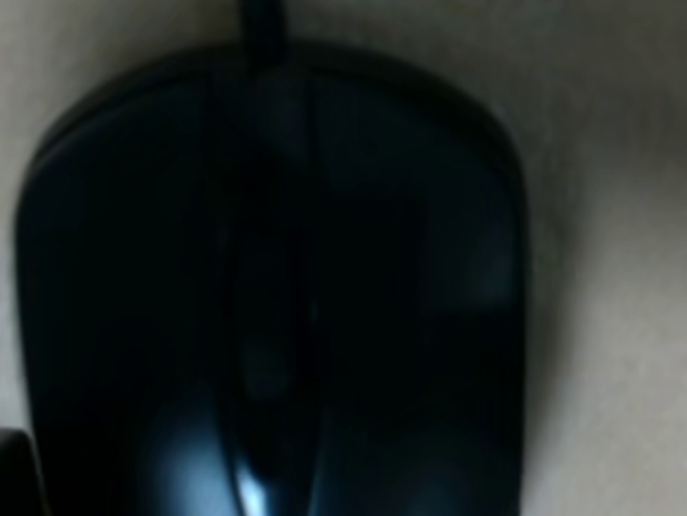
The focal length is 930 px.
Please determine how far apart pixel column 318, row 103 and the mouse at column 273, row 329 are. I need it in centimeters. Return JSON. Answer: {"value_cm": 2.6}
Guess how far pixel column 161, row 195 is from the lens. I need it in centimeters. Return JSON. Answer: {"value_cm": 10.5}
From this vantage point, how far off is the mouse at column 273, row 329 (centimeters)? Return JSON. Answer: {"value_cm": 10.7}
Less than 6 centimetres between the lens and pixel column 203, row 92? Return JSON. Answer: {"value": false}
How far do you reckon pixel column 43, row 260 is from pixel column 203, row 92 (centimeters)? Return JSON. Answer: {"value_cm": 2.7}
